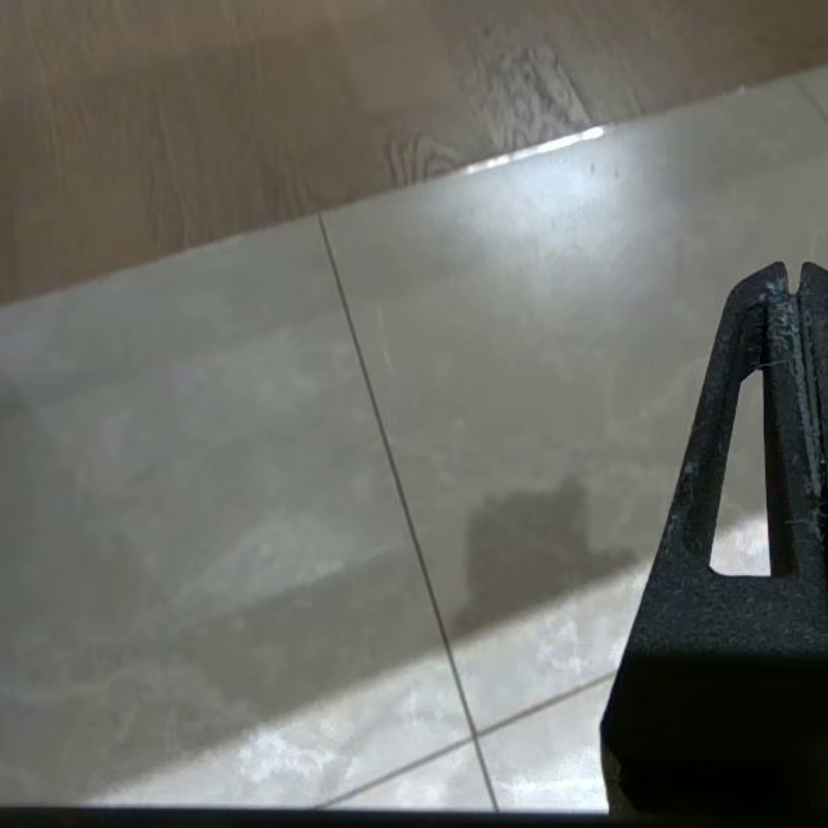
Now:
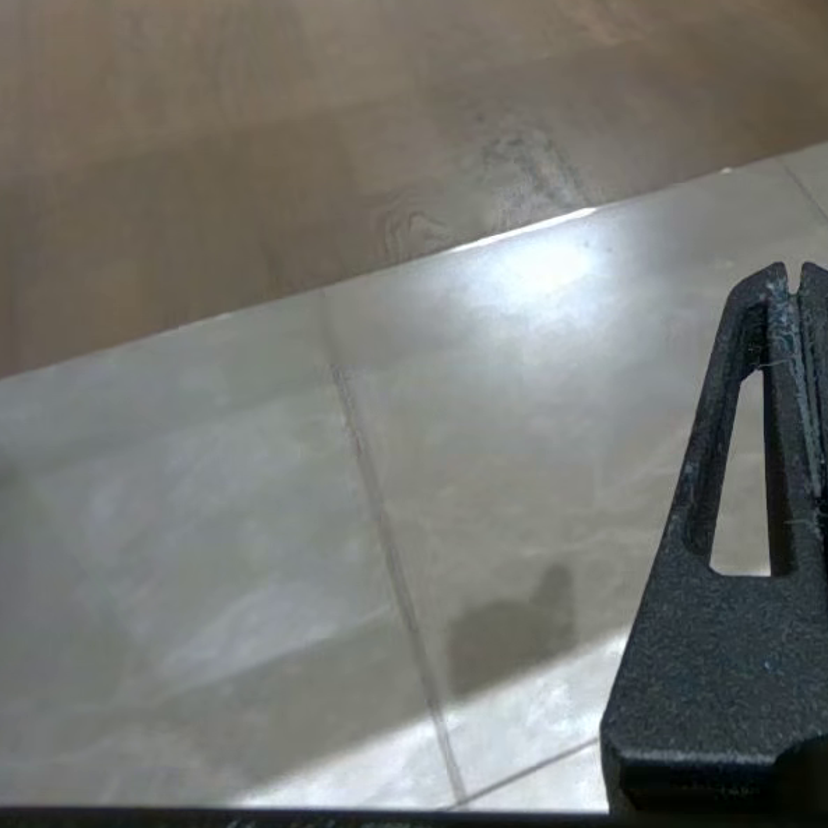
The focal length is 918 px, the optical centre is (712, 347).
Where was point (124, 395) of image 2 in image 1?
[127, 323]
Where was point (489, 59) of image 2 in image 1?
out of view
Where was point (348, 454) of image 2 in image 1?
[355, 385]
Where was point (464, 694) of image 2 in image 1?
[475, 629]
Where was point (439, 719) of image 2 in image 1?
[451, 654]
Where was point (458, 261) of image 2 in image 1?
[466, 185]
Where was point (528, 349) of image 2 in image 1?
[538, 278]
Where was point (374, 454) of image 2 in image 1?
[382, 386]
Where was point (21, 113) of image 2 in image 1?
[9, 24]
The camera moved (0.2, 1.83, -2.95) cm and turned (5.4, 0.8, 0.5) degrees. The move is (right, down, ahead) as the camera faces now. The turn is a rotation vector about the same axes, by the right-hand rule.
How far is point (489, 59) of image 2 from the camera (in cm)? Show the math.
Same point in image 1: out of view, so can't triangulate
Depth ≈ 141.8 cm
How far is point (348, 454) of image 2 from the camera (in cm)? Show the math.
Same point in image 1: (355, 385)
Lens distortion: small
Without the rotation = (355, 385) rotated by (-5.4, -0.8, -0.5) degrees = (338, 476)
Disparity in y = 476 - 454 = 22 px
Pixels from centre = 476 - 347 = 129 px
Depth = (focal length × move down - pixels from centre × move ahead) / disparity = (918 × 1.83 - 129 × (-2.95)) / 22 = (1679.94 - (-380.55)) / 22 = 2060.49 / 22 = 93.7 cm
